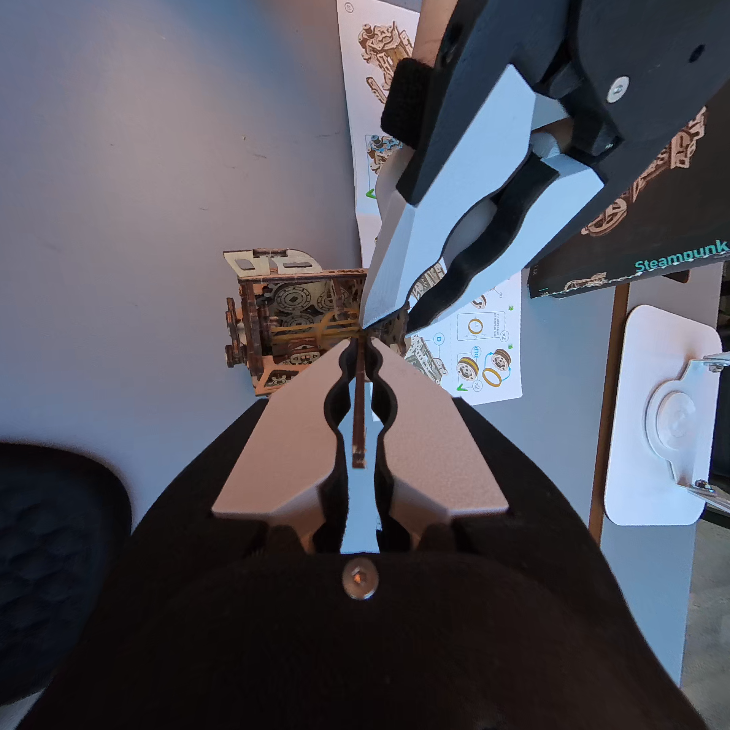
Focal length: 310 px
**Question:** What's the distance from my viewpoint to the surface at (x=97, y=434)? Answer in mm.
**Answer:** It's 175 millimeters away.

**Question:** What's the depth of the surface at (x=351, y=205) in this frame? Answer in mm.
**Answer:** The surface at (x=351, y=205) sits about 220 millimeters away.

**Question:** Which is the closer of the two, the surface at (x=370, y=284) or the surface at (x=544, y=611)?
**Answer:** It's the surface at (x=544, y=611).

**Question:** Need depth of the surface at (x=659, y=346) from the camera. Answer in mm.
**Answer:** Close to 326 millimeters.

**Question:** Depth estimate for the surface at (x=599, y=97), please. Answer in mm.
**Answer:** Approximately 89 millimeters.

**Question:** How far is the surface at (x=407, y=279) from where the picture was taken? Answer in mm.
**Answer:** About 124 millimeters from the camera.

